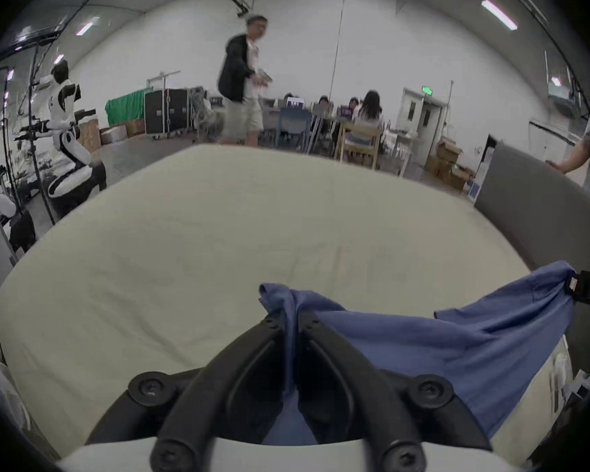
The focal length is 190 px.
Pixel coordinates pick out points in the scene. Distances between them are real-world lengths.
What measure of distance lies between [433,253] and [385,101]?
18.908 ft

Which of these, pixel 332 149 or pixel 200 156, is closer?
pixel 200 156

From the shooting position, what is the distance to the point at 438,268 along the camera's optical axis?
42.3 centimetres

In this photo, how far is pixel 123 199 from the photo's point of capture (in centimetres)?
49.3

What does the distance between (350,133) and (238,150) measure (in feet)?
6.664

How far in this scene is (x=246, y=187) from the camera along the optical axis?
0.645 meters

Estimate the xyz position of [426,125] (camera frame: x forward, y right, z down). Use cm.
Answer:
(454.4, 420.9, -343.4)

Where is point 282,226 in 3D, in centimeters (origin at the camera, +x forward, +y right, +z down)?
(48.0, -3.0, -2.2)

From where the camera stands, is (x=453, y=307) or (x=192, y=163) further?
(x=192, y=163)

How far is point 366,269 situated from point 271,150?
1017mm

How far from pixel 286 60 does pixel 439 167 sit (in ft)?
17.156

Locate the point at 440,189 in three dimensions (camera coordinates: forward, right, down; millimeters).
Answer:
(3371, 3162, -982)

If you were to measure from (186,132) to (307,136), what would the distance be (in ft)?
13.473

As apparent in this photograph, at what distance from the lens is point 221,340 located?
24.0 cm

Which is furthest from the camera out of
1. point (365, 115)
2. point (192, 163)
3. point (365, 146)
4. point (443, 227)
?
point (365, 146)

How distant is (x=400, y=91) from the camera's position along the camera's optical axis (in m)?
3.927

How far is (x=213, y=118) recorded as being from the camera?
2.985 meters

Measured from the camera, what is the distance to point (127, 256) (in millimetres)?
317

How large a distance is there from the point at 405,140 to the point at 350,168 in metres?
2.331

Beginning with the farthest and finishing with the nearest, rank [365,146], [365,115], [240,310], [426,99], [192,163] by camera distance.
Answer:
[426,99] → [365,146] → [365,115] → [192,163] → [240,310]

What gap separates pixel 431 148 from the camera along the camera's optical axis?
4792 mm

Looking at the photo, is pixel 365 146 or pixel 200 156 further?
pixel 365 146

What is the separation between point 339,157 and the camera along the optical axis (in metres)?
2.786
